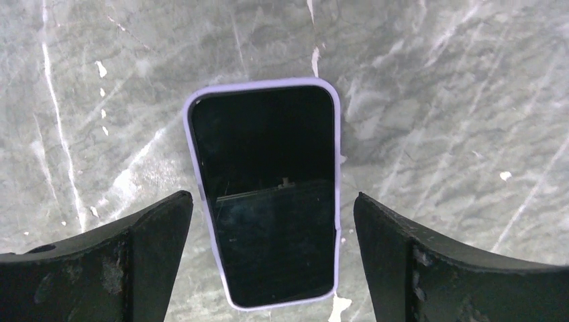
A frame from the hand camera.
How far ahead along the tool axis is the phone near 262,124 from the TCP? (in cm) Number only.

2.8

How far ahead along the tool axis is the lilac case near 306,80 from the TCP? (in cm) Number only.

4.2

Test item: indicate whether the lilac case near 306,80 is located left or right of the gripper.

right

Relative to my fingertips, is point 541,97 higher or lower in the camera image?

Higher

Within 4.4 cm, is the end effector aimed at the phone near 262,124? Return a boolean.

True

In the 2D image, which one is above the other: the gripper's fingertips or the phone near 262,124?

The phone near 262,124

